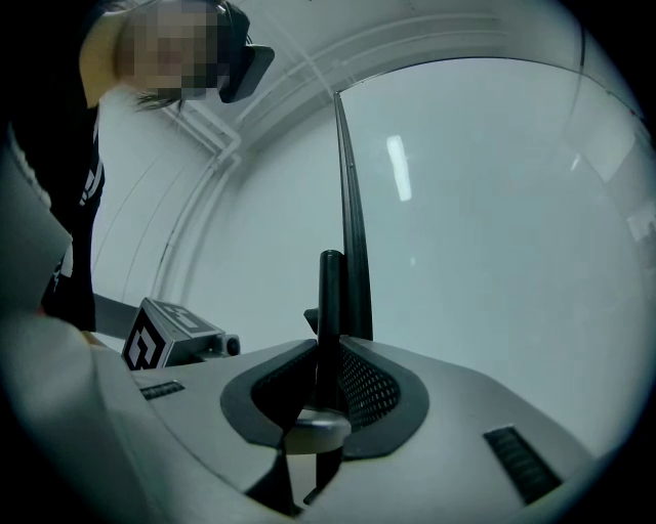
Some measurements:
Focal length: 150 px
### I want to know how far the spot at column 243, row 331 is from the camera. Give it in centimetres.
73.9 cm

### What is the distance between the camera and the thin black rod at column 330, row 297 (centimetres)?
11.0 cm

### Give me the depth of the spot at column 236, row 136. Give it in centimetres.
120.7 cm

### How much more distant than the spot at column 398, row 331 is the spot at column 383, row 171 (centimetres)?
19.7 cm

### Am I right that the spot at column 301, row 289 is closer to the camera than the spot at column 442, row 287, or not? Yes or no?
no

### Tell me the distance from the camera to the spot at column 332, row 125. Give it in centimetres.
102.0 cm

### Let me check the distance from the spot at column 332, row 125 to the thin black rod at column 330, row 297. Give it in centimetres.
145.2 cm

